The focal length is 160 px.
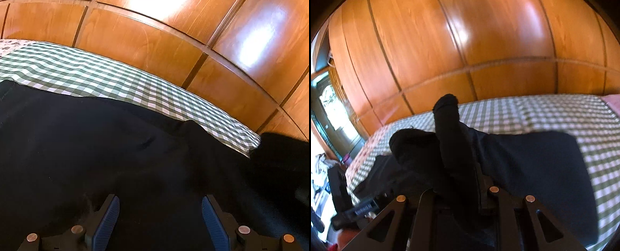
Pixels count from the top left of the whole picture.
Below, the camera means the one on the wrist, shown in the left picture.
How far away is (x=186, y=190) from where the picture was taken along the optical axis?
0.15 m

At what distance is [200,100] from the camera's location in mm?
444

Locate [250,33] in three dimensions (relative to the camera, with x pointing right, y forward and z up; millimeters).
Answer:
(281, 375, 292)

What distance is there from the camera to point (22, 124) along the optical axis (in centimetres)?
14.1

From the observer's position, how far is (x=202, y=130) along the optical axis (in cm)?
23.5

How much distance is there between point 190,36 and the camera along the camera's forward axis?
1.341 feet

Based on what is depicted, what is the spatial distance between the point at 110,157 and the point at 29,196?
8.3 centimetres

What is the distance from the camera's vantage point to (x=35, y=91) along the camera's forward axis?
0.632 ft

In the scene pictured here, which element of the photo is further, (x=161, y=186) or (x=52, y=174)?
(x=161, y=186)

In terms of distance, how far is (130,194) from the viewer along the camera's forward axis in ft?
0.42

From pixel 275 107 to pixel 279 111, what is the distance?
0.123 feet

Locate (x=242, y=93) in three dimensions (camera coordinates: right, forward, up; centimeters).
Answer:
(29.7, 49.6, 12.0)

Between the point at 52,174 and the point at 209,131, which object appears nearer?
the point at 52,174

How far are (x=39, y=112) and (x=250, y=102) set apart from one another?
0.60 meters

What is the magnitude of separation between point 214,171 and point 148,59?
1.242 feet

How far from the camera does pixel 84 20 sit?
1.252 ft

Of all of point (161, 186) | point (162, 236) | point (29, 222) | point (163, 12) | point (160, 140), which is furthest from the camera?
point (163, 12)
